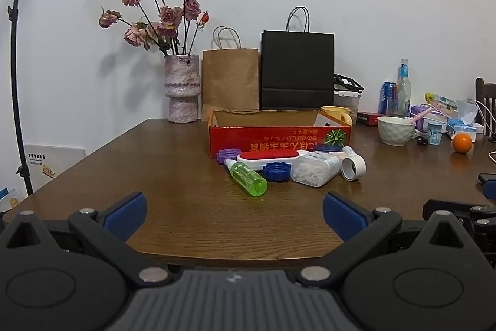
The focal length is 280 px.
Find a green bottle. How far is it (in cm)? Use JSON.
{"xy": [244, 175], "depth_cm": 45.1}
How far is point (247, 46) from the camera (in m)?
1.02
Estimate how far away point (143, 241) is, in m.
0.30
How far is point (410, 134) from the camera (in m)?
0.68
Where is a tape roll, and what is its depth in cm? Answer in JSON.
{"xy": [353, 165], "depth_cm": 47.3}
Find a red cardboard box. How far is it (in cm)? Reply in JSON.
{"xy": [258, 130], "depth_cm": 60.5}
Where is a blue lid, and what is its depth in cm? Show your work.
Location: (275, 172)
Edge pixels: (262, 172), (290, 172)
Apparent size = 290 - 262 = 28 px
Physical size ≈ 5.0 cm
Distance = focal length * physical size / apparent size = 280 * 5.0 / 28 = 50.0 cm
